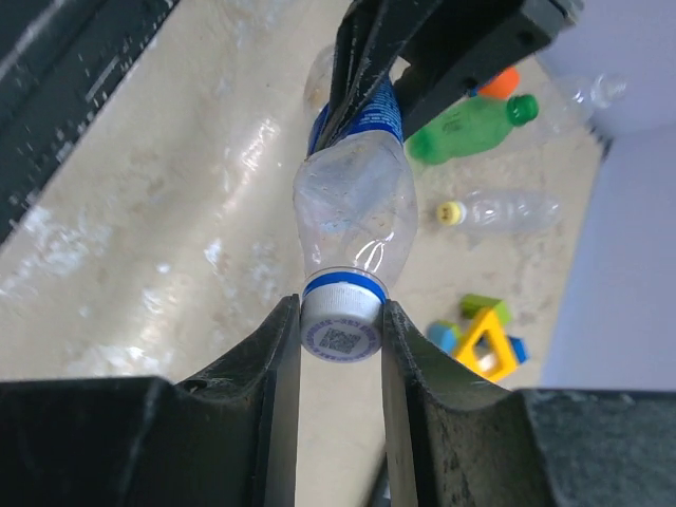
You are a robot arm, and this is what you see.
In a Cartesian frame with y pointing up over the image, would subtracting the y of the white cap at pixel <341, 314> from the y of the green cap at pixel <522, 106> give a negative or positive number?
Answer:
Positive.
Which side of the green cap at pixel <522, 106> is the white cap at pixel <341, 314> not on, left or right?
Answer:
Right.
To grab the yellow cap at pixel <449, 211> from the side while staying clear of the white cap at pixel <341, 314>, approach from its left or right side, camera's view?
Answer:
Right.
Which would take more wrapping paper to cover completely, the bottle at pixel <489, 211> or the green cap at pixel <522, 106>?
Answer:
The bottle.
